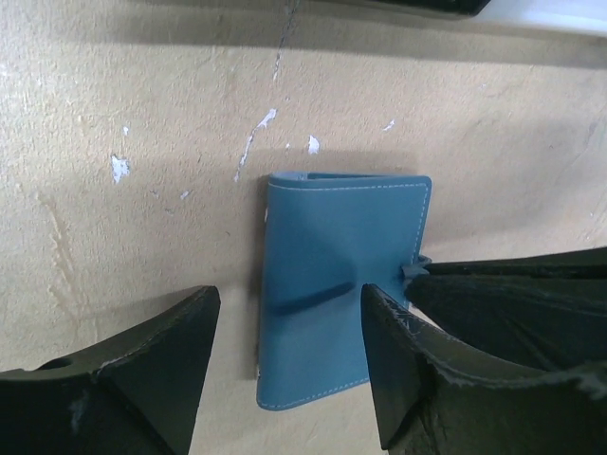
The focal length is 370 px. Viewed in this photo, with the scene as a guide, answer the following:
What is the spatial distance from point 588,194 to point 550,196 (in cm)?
4.1

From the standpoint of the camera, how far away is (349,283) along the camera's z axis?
0.15 meters

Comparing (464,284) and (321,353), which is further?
(321,353)

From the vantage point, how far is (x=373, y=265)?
15.7 centimetres

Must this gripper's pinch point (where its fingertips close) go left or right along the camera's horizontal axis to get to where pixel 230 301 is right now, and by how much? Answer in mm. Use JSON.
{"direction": "left", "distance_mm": 25}

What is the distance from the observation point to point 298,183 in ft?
0.43

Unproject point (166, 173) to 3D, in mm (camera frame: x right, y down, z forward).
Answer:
(-49, -20, 128)

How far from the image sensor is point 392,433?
0.10 m

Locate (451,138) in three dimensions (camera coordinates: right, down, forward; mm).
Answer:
(69, -44, 177)

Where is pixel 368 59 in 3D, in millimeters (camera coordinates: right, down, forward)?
(24, -68, 145)

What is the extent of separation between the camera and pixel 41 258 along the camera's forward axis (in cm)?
12.0

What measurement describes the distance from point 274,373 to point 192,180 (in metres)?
0.09

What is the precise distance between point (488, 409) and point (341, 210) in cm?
9.7

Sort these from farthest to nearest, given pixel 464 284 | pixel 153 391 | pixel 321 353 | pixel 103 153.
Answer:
pixel 321 353
pixel 464 284
pixel 103 153
pixel 153 391

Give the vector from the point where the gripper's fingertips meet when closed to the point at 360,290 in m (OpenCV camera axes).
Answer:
(0.030, 0.000, 0.003)

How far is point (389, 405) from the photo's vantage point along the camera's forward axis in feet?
0.33

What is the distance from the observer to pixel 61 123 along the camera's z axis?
0.362ft

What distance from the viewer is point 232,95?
128mm

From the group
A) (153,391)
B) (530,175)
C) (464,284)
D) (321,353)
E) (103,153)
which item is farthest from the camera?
(530,175)

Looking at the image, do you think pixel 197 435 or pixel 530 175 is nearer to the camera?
pixel 197 435

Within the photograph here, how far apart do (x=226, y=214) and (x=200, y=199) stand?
12 mm

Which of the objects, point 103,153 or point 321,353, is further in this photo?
point 321,353

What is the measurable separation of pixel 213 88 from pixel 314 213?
2.19 inches

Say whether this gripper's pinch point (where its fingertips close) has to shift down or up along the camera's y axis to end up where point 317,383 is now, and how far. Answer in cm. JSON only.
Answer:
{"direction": "down", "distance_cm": 4.5}

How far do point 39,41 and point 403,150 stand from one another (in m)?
0.14

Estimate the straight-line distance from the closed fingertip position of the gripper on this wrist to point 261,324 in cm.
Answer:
1.9

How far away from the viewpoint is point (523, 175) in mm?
209
